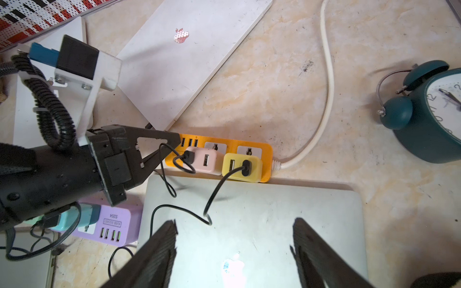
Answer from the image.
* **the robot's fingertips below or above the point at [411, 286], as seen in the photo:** Above.
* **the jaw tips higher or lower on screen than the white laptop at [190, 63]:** Lower.
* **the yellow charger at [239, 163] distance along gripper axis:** 0.08 metres.
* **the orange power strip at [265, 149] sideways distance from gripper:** 0.04 metres to the right.
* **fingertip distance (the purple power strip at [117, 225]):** 0.24 metres.
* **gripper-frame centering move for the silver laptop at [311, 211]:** 0.10 metres to the right / 0.07 metres down.
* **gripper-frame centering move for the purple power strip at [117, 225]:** 0.17 metres to the left / 0.12 metres down.
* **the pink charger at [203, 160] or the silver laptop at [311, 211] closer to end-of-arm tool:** The pink charger.
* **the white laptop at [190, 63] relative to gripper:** 0.08 metres to the left / 0.08 metres up / 0.26 metres forward.
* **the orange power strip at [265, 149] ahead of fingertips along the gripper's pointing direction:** 0.13 metres.
